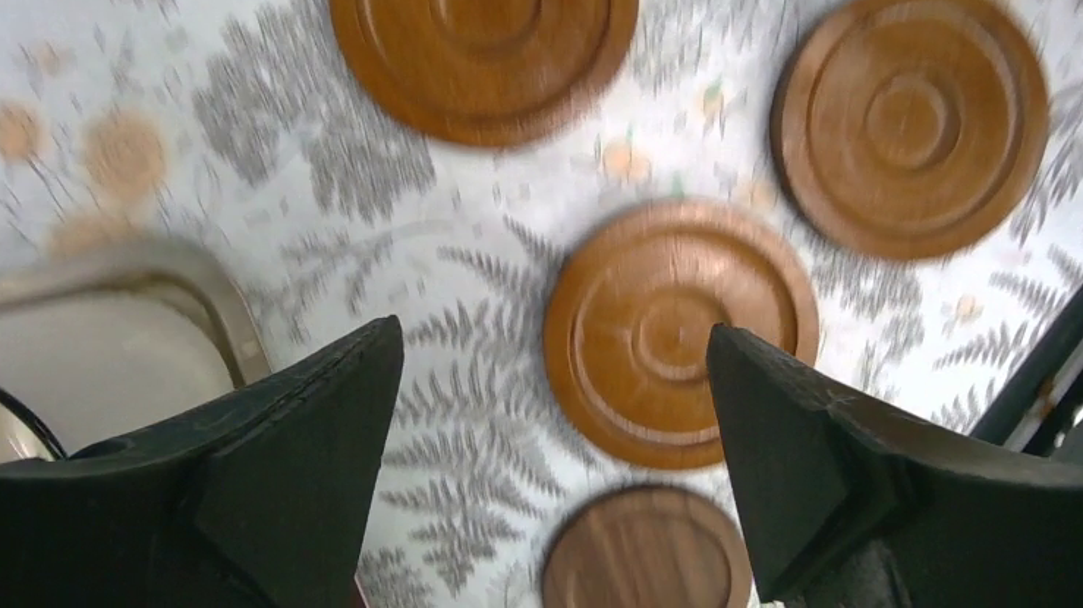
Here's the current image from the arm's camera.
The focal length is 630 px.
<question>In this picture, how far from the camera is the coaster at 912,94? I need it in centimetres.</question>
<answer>Relative to the camera, the coaster at 912,94 sits at a depth of 24.4 centimeters.</answer>
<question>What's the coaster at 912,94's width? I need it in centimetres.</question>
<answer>The width of the coaster at 912,94 is 10.8 centimeters.</answer>
